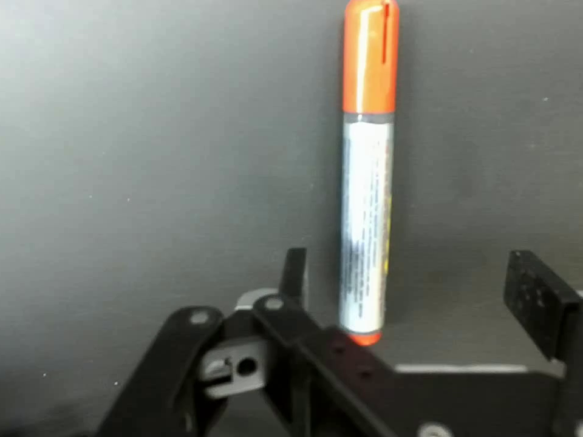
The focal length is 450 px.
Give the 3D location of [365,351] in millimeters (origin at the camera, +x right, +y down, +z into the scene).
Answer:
(16, 28, 92)

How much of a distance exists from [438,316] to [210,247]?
104mm

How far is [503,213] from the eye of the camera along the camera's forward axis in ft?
0.574

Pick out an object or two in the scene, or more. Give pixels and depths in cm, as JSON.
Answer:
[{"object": "marker", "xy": [365, 213], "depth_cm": 16.3}]

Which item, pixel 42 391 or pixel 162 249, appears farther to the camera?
pixel 42 391

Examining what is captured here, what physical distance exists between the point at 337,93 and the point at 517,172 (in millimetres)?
77

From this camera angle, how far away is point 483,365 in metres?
0.200

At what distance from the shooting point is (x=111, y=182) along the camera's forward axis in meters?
0.183

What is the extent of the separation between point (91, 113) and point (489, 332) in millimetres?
188

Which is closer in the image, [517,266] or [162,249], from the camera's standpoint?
[517,266]

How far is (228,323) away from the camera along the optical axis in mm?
120

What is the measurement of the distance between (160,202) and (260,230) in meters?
0.041

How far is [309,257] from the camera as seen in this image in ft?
0.616

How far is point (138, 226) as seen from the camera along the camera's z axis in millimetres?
188

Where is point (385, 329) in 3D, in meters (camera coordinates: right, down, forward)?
(0.043, 0.050, 0.197)

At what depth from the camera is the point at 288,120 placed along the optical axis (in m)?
0.169

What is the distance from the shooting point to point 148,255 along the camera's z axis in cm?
19.3
